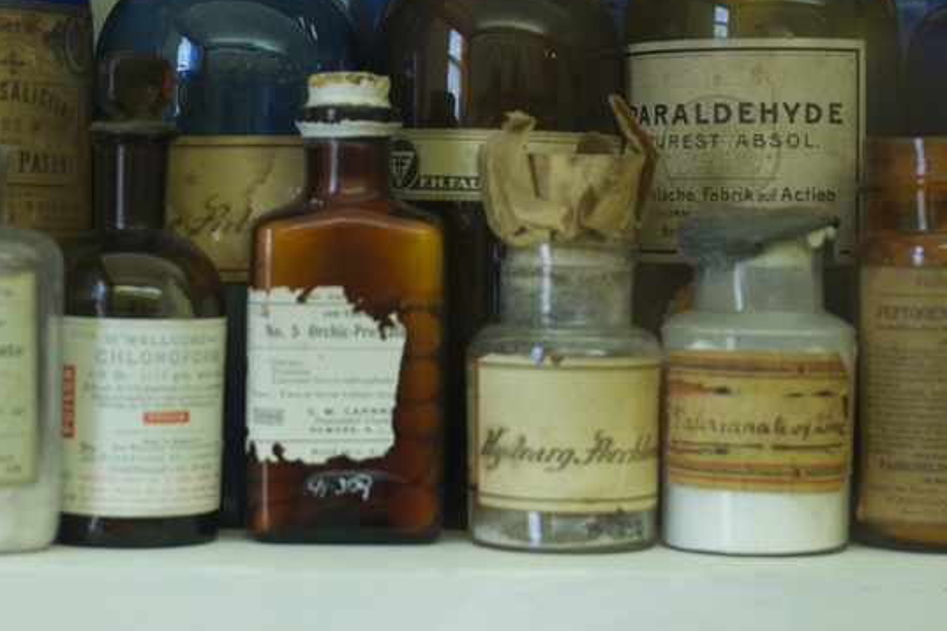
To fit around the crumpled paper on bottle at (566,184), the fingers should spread 1.6 inches.
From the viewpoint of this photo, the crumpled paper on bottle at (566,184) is 24.5 inches away.
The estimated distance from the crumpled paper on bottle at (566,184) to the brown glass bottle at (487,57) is 2.2 inches.
